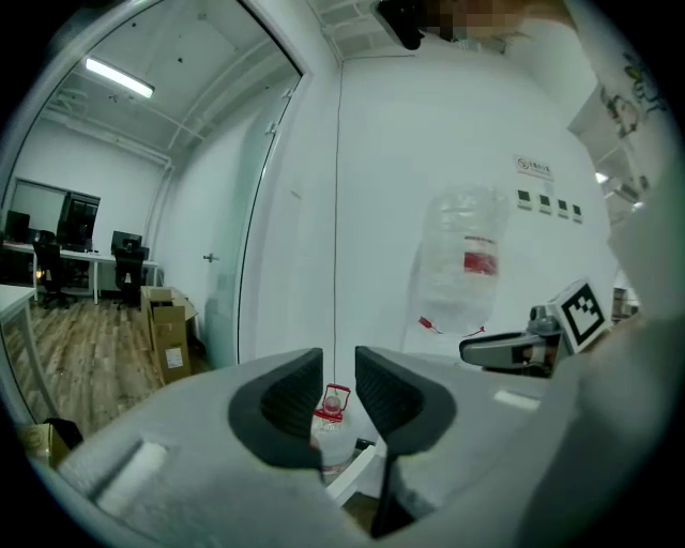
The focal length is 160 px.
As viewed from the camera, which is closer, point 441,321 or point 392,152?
point 441,321

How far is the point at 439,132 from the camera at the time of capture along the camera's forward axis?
0.623m

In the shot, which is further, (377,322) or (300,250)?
(300,250)

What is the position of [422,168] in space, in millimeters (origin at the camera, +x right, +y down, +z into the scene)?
(386, -493, 655)

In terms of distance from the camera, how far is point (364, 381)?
3.72 inches

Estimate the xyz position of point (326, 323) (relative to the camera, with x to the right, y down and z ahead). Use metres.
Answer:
(-0.075, 0.265, 0.775)

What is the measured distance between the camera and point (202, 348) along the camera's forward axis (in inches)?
51.21

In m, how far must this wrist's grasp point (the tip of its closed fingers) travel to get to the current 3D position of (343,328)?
0.672

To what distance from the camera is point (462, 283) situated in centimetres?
37.9

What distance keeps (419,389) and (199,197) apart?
2574mm

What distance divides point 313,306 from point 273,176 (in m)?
0.678

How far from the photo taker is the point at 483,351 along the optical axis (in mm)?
149

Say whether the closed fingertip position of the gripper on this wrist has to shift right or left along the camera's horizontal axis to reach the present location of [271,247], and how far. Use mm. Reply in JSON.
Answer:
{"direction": "left", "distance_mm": 346}

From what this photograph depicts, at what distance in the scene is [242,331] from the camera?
61.4cm

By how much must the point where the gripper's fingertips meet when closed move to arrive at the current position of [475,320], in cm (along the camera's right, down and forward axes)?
(37.8, 9.2, 26.7)

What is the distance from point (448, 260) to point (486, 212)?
18.0 centimetres

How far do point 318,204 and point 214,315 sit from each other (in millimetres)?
1093

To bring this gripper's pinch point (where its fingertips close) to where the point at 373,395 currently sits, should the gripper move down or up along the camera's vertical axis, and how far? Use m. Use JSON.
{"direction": "down", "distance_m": 0.024}

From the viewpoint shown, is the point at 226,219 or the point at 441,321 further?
the point at 226,219

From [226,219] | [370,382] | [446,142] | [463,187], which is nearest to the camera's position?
[370,382]

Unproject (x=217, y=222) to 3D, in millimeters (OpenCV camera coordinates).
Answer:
(-1133, -442, 1224)

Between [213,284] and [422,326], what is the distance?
1406 mm

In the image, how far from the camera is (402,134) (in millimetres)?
697

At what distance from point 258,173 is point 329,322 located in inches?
31.15

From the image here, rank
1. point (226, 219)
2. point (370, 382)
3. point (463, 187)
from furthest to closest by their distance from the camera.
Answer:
point (226, 219) → point (463, 187) → point (370, 382)

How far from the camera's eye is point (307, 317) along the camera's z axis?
0.817 metres

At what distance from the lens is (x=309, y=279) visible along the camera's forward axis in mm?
828
